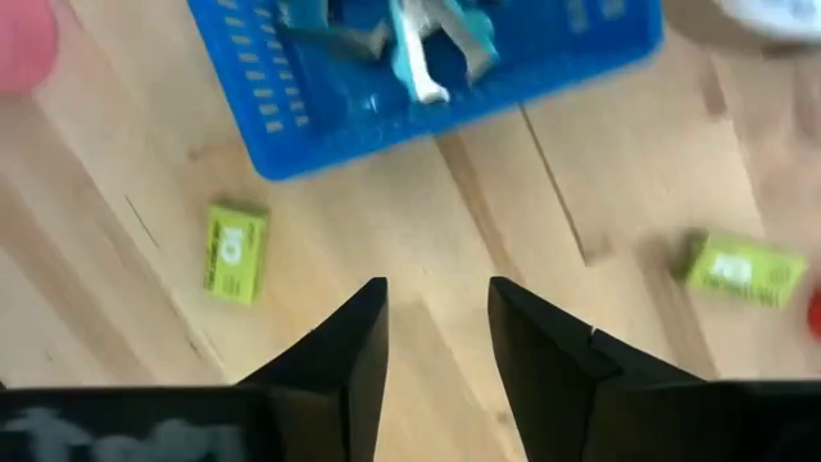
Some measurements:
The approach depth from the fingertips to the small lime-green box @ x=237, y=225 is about 11.9 centimeters.
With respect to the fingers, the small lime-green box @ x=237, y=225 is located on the left.
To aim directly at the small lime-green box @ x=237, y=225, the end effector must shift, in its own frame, down.
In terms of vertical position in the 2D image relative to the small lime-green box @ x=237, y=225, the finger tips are further down.
